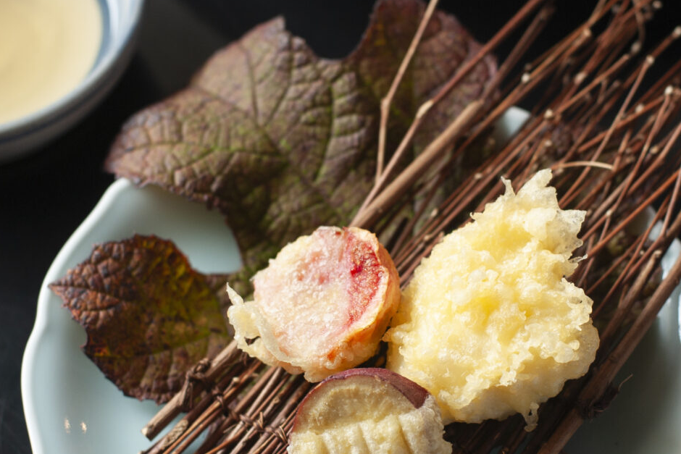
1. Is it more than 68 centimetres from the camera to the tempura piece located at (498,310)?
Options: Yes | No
No
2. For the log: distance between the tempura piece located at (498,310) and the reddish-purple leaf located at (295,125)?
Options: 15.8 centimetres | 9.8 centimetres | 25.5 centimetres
9.8 centimetres
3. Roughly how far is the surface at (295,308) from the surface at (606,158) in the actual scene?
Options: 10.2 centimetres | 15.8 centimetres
10.2 centimetres
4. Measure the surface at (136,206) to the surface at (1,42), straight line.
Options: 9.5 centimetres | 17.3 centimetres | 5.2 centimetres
9.5 centimetres
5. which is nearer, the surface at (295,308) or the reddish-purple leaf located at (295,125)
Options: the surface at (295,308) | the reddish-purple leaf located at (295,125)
the surface at (295,308)
